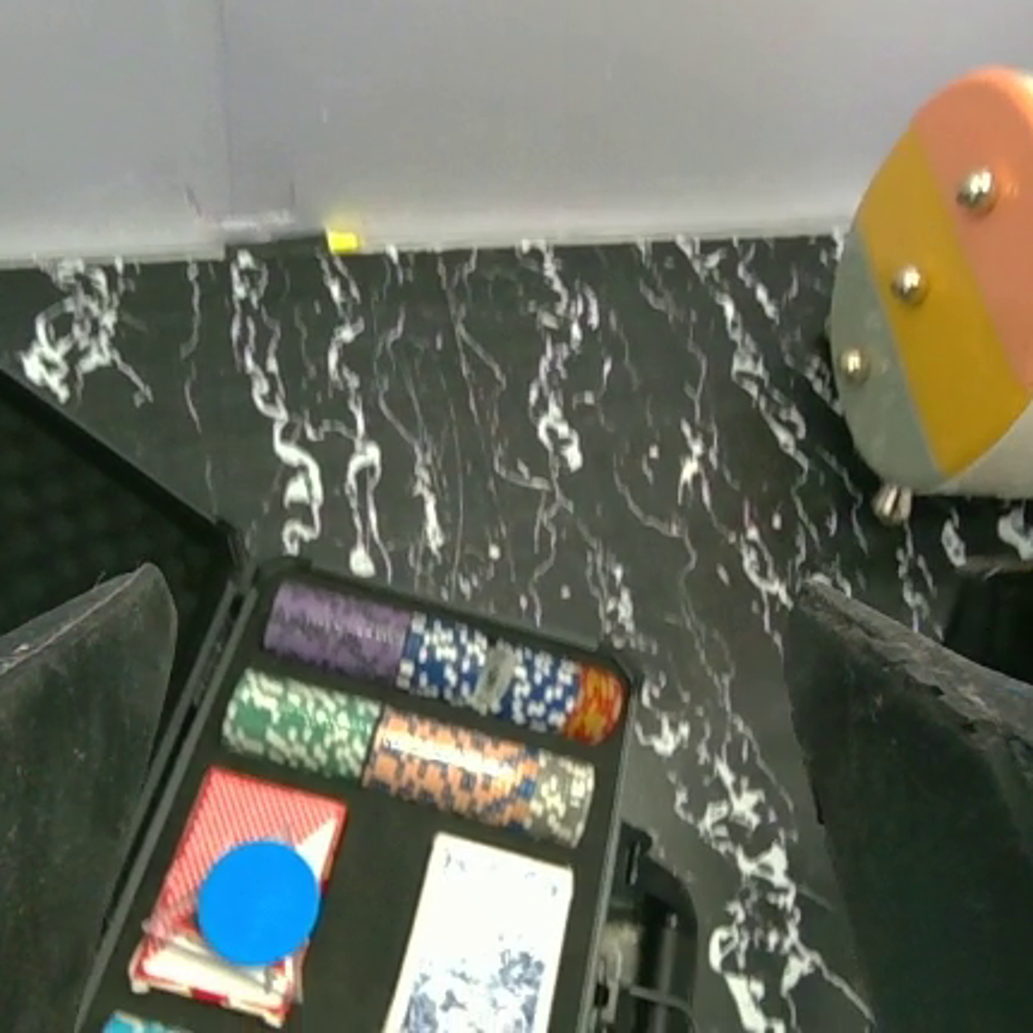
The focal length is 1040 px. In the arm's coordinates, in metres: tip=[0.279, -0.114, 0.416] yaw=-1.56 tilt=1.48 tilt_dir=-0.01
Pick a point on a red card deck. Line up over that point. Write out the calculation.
Red card deck: pixel (248, 811)
Where the gripper would land: (336, 971)
Offset right in the image ≈ -0.044 m
Offset up in the image ≈ 0.063 m
Image right, in the arm's axes = (cos(yaw), sin(yaw)) = (cos(-1.56), sin(-1.56)) = (0.011, -1.000)
Image up, in the arm's axes = (-sin(yaw), cos(yaw)) = (1.000, 0.011)
Move = offset right × image right + offset up × image up = -0.044 × (0.011, -1.000) + 0.063 × (1.000, 0.011) = (0.063, 0.045) m
New position = tip + move = (0.279, -0.114) + (0.063, 0.045) = (0.342, -0.069) m
Distance to move = √(0.063² + 0.045²) = 0.077 m
Already lined up (within 0.02 m)? 0.077 ≥ 0.02, so no
